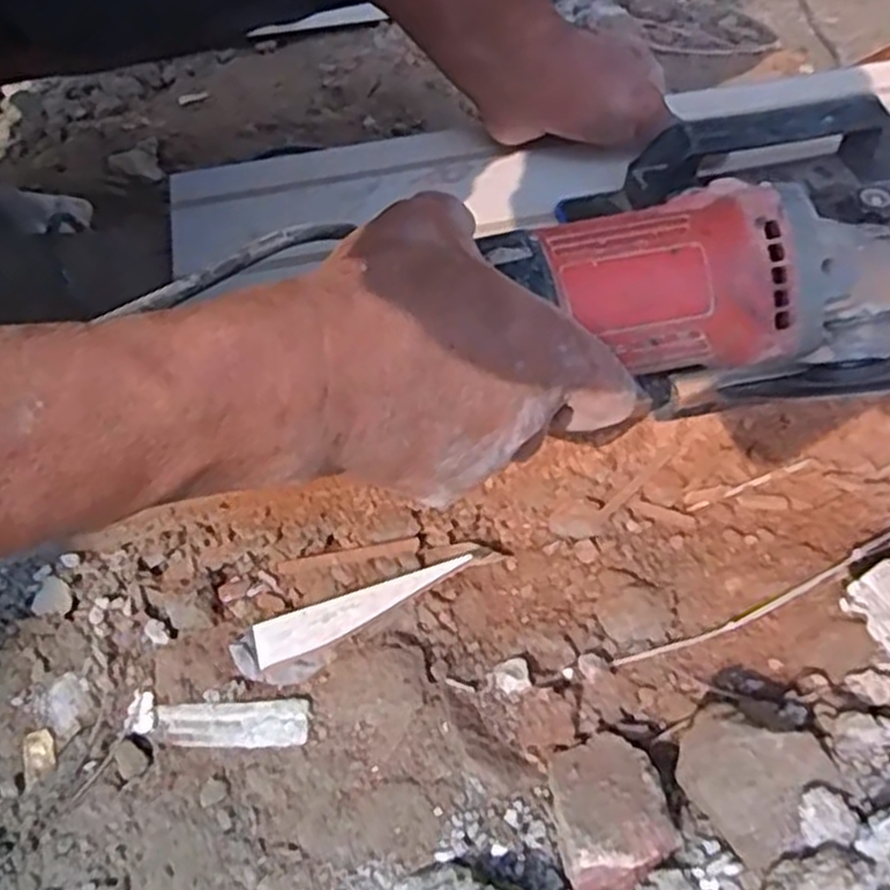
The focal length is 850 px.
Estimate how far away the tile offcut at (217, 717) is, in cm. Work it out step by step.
Edge pixels: (125, 718), (308, 726)
True size: about 8.6 cm
Size in pixels = sqrt((308 - 125)^2 + (726 - 718)^2) = 183 px
Distance = focal length * true size / size in pixels = 850 * 8.6 / 183 = 39.9 cm
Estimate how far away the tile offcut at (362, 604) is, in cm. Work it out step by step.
Edge pixels: (252, 645), (473, 560)
True size: about 11.6 cm
Size in pixels = sqrt((473 - 252)^2 + (645 - 560)^2) = 237 px
Distance = focal length * true size / size in pixels = 850 * 11.6 / 237 = 41.6 cm
